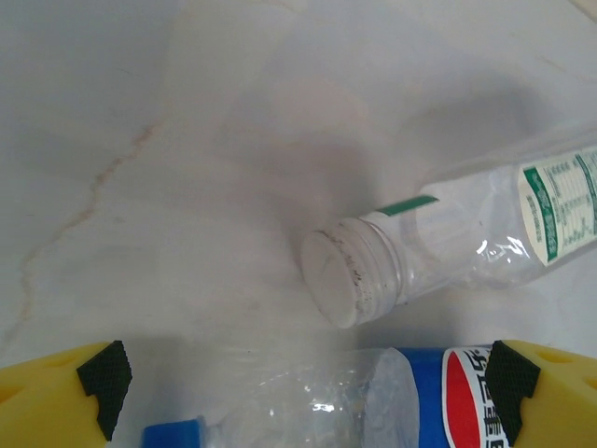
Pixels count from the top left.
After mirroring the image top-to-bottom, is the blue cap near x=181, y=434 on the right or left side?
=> left
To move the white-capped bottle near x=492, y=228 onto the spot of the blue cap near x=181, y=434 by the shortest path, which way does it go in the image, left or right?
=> left
